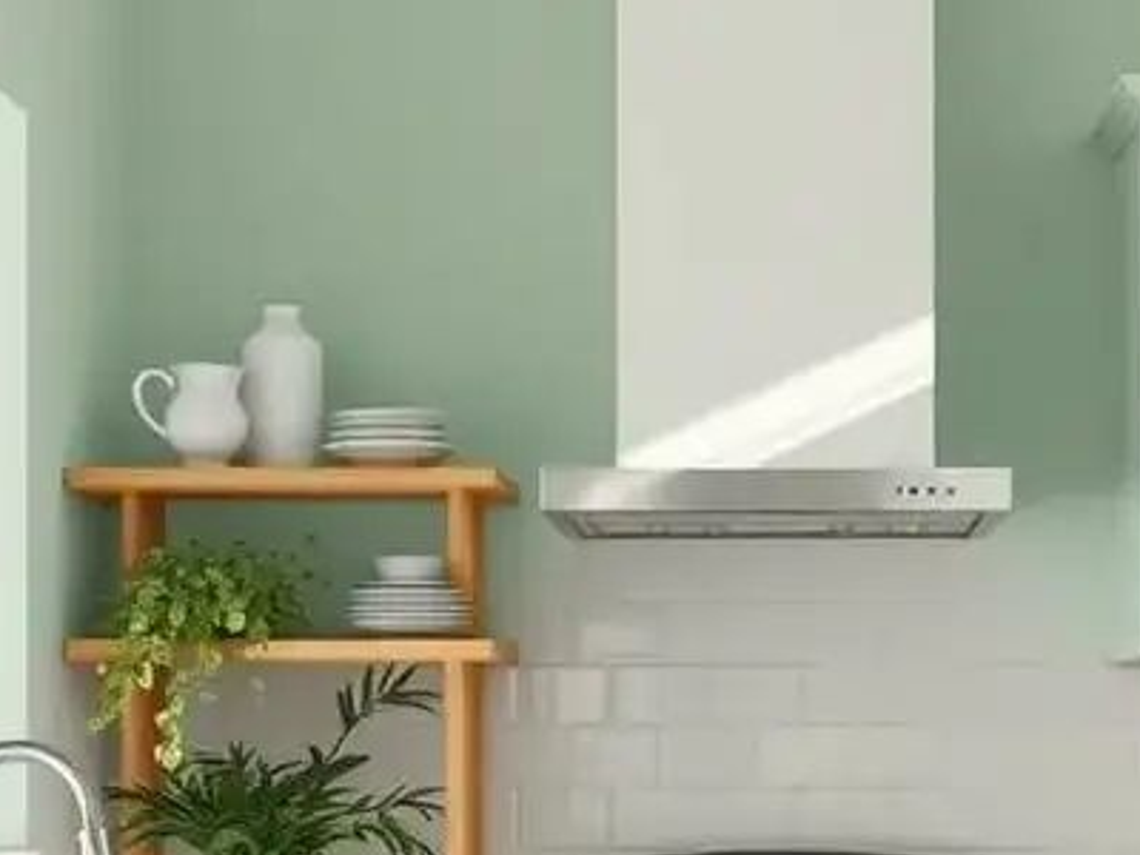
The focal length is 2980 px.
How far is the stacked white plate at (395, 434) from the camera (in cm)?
448.4
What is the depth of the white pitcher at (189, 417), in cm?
446.9
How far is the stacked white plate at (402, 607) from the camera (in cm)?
447.7
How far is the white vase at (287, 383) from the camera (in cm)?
453.1
